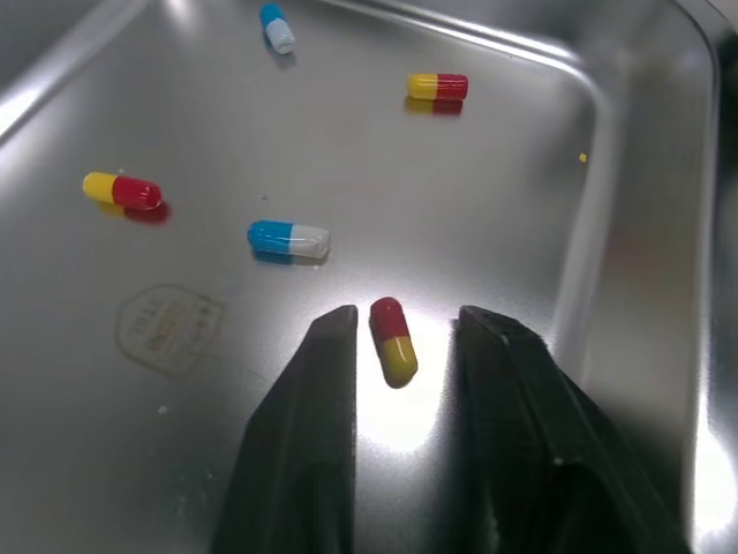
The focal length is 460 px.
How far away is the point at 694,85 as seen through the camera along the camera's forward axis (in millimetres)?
119

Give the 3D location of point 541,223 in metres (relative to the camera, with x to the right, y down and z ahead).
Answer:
(0.044, -0.014, 0.118)

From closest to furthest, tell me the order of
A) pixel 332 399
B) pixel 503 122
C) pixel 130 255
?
pixel 332 399
pixel 130 255
pixel 503 122

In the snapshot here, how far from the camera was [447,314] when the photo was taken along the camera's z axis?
0.350ft

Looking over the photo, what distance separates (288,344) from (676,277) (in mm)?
83

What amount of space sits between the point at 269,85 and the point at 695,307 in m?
0.126

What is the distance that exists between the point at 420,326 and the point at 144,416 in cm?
6.2

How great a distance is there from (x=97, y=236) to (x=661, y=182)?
0.140 m

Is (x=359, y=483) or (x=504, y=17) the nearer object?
(x=359, y=483)

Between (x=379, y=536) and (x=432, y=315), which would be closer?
(x=379, y=536)

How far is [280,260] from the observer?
11.2 cm

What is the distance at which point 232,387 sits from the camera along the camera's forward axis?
9.7cm

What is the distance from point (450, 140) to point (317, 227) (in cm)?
4.8

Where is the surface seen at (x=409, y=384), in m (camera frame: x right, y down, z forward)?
(0.008, 0.024, 0.099)

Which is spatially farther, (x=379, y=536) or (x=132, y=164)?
(x=132, y=164)

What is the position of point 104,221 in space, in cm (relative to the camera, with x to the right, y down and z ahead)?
(-6.9, -1.4, 11.5)

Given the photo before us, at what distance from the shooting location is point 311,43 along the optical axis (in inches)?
5.92

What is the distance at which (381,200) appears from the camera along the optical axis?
121mm

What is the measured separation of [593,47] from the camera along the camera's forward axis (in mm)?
141

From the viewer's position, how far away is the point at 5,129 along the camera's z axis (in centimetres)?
12.8

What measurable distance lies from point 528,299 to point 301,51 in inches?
4.23

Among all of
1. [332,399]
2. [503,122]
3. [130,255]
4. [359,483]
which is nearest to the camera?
[332,399]

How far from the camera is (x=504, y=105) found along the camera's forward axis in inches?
5.49
